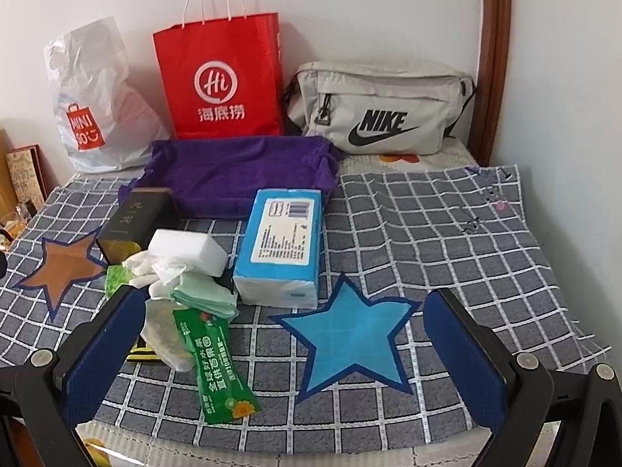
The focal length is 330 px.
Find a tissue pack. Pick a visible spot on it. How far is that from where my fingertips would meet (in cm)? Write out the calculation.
Where the fingertips would meet: at (287, 284), depth ~ 12.9 cm
Tissue pack: at (276, 272), depth ~ 34.2 cm
Forward = object depth - fingertip depth = 34.2 - 12.9 = 21.3 cm
Right of the fingertips ~ -1.0 cm
Down from the fingertips ~ 4.7 cm
Total distance = sqrt(forward**2 + right**2 + down**2) = sqrt(21.3**2 + (-1.0)**2 + 4.7**2) = 21.8 cm
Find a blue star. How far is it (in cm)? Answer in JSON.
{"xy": [350, 335], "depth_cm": 32.4}
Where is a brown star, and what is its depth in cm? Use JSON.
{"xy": [66, 263], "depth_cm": 43.5}
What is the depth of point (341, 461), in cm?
21.7
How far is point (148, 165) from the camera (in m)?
0.590
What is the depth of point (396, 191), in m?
0.537
